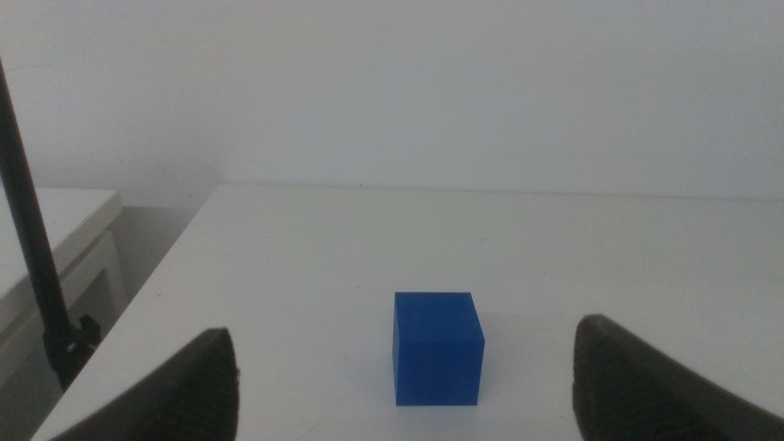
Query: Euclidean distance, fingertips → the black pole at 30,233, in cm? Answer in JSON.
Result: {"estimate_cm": 43.4}
